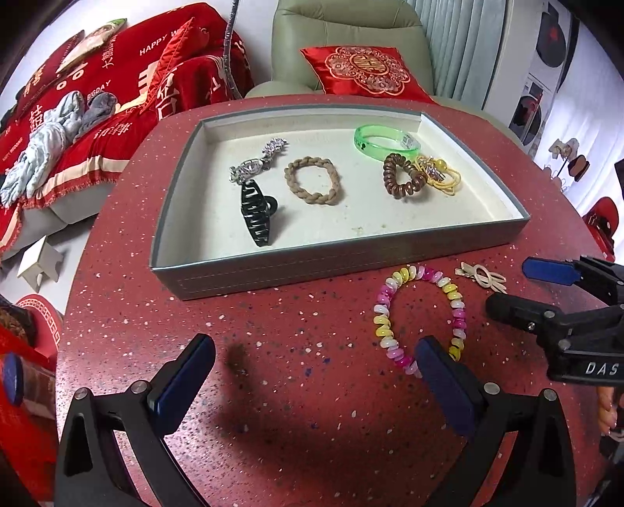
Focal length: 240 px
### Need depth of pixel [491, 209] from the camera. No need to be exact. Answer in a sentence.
From the look of it, pixel [491, 209] is 8 inches from the camera.

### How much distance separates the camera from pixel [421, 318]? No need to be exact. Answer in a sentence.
The camera sees pixel [421, 318] at a depth of 5 inches.

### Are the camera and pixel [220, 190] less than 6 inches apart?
nope

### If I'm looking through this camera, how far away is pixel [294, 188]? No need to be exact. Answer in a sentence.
Pixel [294, 188] sits 7 inches from the camera.

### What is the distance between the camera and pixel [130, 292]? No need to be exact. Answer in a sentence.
Relative to the camera, pixel [130, 292] sits at a depth of 5 inches.

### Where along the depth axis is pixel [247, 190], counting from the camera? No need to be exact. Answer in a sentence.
The photo places pixel [247, 190] at a depth of 6 inches.

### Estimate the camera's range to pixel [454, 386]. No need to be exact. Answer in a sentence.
The distance from the camera to pixel [454, 386] is 3 inches.

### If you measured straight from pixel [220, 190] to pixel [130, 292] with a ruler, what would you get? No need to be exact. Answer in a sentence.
The actual distance between pixel [220, 190] and pixel [130, 292] is close to 5 inches.

